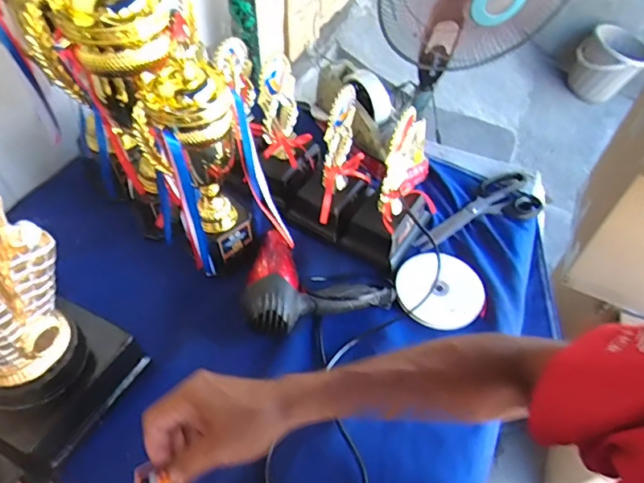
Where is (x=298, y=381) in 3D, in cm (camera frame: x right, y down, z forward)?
(-2.0, 11.8, 41.0)

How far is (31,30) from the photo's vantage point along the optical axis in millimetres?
459

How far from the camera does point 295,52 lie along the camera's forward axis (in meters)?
1.74

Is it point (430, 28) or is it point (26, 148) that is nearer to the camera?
point (26, 148)

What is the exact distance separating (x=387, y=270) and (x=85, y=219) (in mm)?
431

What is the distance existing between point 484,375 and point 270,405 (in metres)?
0.18

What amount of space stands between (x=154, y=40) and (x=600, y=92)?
84.47 inches

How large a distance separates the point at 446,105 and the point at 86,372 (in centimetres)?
163.6

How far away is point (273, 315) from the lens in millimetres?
529

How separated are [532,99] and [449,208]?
1565 mm

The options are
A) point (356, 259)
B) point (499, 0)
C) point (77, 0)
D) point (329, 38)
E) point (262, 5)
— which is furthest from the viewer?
point (329, 38)

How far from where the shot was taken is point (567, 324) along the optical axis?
1.20m

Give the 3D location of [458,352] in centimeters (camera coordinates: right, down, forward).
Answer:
(11.8, 9.6, 41.8)

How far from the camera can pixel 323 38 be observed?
5.983ft

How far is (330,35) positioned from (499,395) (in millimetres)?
1741

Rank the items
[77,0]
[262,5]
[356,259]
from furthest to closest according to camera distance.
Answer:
[262,5] > [356,259] > [77,0]

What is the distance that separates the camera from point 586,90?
81.99 inches

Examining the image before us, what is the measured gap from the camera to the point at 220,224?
60.2 centimetres

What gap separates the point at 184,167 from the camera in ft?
1.62

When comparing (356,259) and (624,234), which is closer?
(356,259)

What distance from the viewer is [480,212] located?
687mm

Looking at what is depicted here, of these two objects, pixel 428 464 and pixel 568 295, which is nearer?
pixel 428 464

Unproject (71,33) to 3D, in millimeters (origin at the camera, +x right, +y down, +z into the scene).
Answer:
(-235, -195, 453)
